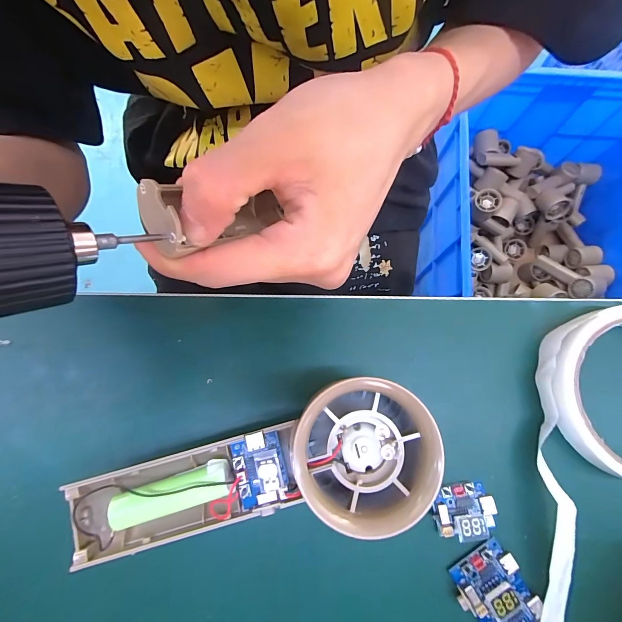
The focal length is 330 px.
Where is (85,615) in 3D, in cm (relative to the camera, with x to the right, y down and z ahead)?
(-11.1, 15.1, 16.4)

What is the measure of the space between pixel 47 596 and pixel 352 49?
336 mm

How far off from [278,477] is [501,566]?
125mm

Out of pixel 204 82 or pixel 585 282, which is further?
pixel 585 282

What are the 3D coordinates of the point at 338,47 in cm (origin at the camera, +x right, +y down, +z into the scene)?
(1.6, -15.3, 19.2)

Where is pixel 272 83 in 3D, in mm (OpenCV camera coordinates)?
(-28, -167, 242)

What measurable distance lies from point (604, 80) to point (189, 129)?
32.04 inches

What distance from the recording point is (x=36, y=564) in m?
0.168

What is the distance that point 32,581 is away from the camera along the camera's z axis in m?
0.166

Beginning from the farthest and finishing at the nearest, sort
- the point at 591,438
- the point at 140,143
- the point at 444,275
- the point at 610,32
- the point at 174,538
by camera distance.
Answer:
the point at 444,275, the point at 140,143, the point at 610,32, the point at 591,438, the point at 174,538

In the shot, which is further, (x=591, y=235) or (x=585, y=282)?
(x=591, y=235)

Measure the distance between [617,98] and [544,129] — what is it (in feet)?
0.428

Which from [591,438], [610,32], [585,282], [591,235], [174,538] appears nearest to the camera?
[174,538]

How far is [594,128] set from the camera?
75.7 cm

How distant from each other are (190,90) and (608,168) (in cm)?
101.1

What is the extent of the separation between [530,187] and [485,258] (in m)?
0.213

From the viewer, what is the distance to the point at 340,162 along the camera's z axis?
0.128 m

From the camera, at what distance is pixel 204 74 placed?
0.729 ft

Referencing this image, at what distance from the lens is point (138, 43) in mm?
199

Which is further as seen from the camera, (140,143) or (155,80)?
(140,143)

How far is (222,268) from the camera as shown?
0.435 feet

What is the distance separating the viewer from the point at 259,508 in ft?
0.474

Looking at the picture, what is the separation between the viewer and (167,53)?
0.675 feet
